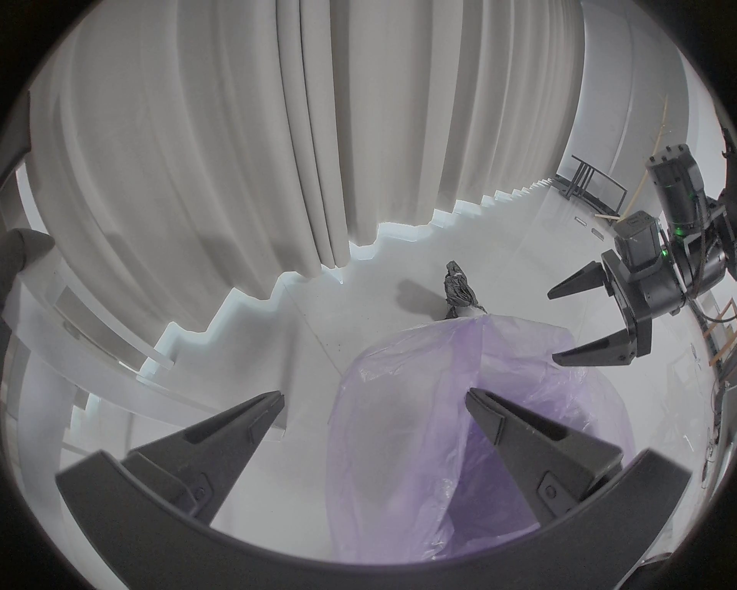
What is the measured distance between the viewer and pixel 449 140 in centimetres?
54.8

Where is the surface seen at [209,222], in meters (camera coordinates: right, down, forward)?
(-0.319, -0.148, 0.317)

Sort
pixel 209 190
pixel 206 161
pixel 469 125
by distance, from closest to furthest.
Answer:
pixel 206 161, pixel 209 190, pixel 469 125

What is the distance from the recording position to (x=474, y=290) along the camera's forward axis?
552 millimetres

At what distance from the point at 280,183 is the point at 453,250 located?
0.58 meters

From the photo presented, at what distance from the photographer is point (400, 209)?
2.206 feet

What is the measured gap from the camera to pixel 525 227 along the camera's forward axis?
0.82m

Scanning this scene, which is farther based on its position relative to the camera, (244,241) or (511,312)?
(511,312)

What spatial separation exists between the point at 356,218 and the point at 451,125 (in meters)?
0.47

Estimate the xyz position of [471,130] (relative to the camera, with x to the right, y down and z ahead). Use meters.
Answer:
(0.352, -0.573, 0.512)

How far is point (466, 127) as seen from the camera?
503mm

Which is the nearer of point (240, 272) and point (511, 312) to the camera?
point (240, 272)

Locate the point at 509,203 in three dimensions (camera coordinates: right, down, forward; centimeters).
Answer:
(87.5, -58.0, 100.6)

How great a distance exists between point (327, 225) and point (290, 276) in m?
0.21

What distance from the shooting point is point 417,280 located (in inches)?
22.62

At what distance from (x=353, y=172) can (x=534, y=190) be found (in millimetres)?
1766

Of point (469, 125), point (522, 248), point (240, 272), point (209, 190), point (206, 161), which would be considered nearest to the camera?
point (206, 161)

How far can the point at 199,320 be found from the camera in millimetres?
404

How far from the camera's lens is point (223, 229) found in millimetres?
325

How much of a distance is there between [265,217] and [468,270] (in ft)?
1.98

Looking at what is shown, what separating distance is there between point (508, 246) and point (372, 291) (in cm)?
61.7

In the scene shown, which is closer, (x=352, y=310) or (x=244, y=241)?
(x=244, y=241)

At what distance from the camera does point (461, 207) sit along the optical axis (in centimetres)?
89.1
